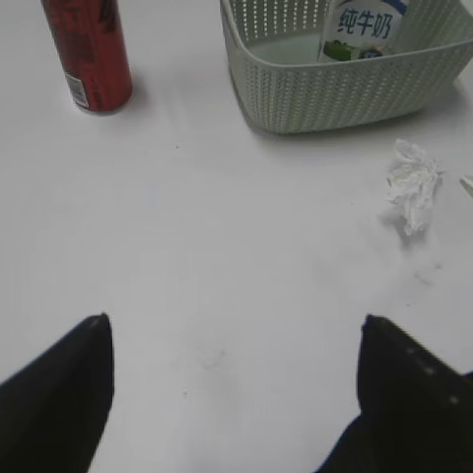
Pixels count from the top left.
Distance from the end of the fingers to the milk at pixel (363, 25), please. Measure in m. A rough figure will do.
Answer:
~0.40 metres
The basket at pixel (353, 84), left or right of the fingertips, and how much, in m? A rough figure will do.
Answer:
Right 0.09 metres
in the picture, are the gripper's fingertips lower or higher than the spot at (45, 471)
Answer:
Higher
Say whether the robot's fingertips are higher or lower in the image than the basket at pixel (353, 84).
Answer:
Lower
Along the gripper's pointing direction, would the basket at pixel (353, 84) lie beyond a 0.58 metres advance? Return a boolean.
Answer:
False
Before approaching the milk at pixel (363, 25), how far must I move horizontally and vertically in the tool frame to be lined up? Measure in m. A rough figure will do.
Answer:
Right 0.12 metres, then up 0.09 metres
